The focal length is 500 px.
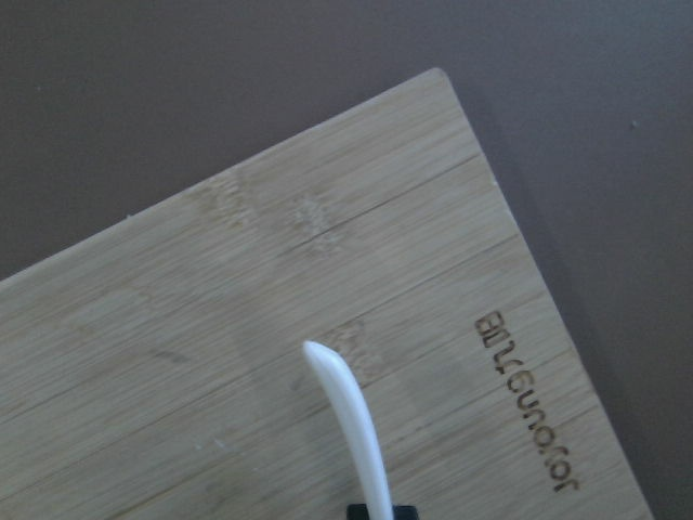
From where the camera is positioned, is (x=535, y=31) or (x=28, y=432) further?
(x=535, y=31)

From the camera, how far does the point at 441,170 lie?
0.18m

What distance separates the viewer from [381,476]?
0.16m

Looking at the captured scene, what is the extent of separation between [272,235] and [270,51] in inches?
2.81

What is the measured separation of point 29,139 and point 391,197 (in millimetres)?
133

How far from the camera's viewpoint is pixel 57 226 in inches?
7.21

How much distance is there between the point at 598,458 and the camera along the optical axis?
0.19 meters

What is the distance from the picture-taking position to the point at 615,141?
202mm

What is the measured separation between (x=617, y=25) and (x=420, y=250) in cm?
12.5

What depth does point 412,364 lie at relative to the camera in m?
0.18

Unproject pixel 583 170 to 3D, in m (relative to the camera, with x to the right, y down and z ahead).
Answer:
(0.094, -0.037, 0.201)

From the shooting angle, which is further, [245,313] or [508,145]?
[508,145]

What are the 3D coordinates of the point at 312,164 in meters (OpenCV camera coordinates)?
(-0.012, -0.035, 0.179)

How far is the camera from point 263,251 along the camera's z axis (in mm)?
178

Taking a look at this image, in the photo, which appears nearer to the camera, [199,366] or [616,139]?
[199,366]

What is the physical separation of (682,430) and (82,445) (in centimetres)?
22.8

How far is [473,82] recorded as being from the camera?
198 mm

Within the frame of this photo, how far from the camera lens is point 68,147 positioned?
184 mm

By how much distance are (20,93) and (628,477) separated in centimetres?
26.7

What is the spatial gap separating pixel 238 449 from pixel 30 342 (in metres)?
0.08

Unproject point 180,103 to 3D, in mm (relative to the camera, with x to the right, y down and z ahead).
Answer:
(-62, -59, 188)
